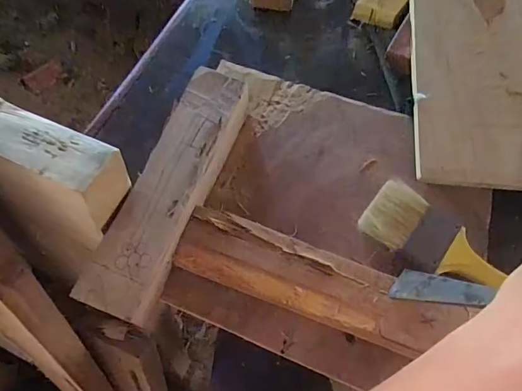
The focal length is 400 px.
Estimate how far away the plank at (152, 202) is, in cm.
29.3
